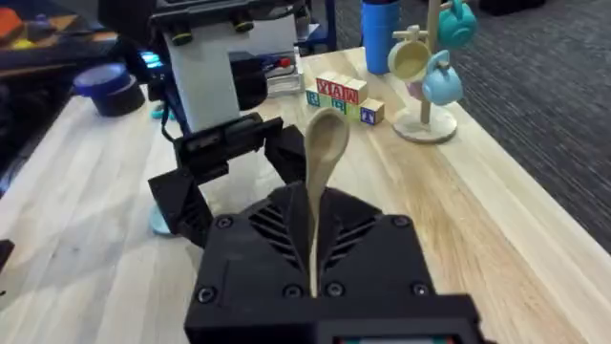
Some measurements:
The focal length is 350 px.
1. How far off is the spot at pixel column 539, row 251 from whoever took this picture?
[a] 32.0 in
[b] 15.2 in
[b]
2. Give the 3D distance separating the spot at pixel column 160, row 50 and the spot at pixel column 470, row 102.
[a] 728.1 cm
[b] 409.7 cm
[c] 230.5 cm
[c]
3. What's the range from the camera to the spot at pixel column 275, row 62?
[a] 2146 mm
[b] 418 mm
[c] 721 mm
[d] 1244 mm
[c]
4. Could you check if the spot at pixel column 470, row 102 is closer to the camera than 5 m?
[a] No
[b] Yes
[b]
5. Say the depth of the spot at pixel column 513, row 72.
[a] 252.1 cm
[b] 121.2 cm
[a]
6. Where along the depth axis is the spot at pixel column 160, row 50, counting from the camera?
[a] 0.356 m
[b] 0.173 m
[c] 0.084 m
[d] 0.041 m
[a]
